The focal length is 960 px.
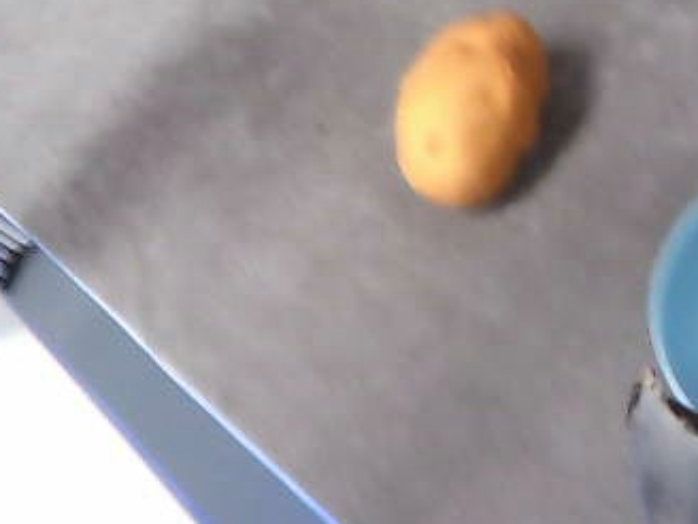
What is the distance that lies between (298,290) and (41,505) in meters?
0.175

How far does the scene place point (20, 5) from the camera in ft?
2.460

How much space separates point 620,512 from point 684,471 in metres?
0.271

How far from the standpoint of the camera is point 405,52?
1.750 feet

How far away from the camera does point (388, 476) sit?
42.2cm

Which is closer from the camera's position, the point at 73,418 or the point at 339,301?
the point at 339,301

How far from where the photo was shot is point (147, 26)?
2.152 feet

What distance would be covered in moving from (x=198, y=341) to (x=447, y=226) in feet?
0.476

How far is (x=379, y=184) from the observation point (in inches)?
19.67

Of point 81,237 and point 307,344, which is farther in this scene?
point 81,237

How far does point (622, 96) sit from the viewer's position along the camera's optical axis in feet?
1.498

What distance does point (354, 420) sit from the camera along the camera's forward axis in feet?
1.451

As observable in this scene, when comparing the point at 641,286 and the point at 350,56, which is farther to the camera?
the point at 350,56

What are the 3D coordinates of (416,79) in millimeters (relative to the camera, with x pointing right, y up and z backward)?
(31, 85, -449)

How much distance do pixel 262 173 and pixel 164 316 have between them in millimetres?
97

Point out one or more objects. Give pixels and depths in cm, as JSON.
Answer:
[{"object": "potato", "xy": [469, 107], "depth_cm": 42.6}]

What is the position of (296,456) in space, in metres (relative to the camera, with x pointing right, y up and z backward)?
(-0.024, -0.090, -0.446)

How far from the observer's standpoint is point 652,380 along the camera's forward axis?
38.2 centimetres
